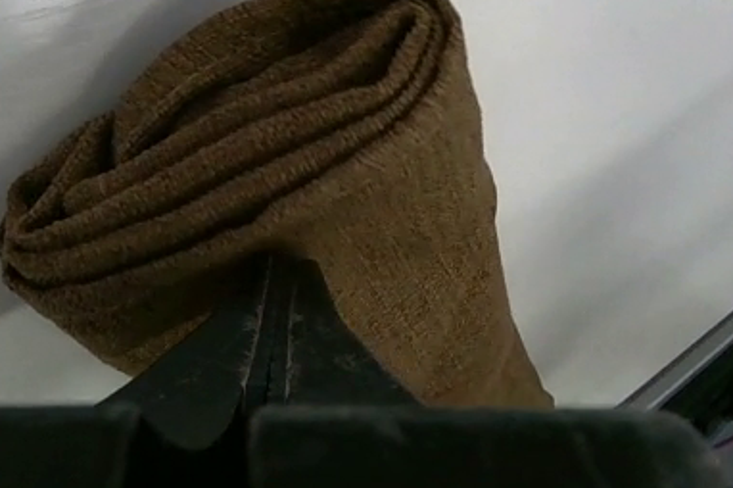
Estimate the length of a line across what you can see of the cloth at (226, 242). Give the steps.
True size ≈ 9.8 cm
Opposite edges: (17, 293), (491, 178)
Size in pixels = √((491 - 17)² + (293 - 178)²) = 488 px
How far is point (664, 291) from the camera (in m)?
0.363
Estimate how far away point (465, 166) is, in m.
0.153
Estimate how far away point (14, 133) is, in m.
0.124
